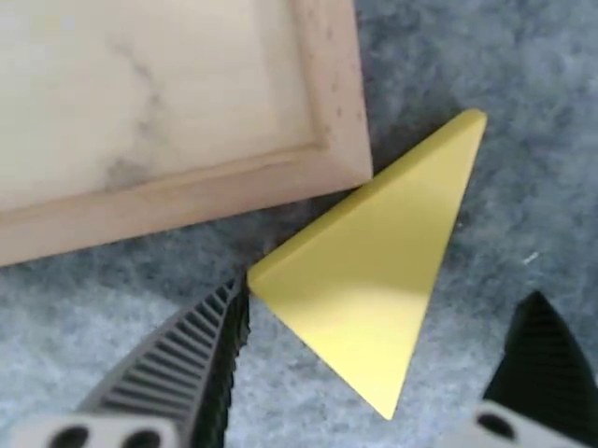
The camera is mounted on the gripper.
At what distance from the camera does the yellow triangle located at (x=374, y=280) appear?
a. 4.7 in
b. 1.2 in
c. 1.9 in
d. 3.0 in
a
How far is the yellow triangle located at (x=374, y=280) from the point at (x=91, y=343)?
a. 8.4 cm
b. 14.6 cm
a
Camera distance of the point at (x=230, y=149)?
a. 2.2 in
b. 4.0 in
b
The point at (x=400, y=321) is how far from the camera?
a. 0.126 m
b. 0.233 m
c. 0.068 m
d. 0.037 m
a
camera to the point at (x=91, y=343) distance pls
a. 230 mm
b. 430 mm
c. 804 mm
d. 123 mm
d
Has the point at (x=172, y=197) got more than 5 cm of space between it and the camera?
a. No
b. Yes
b
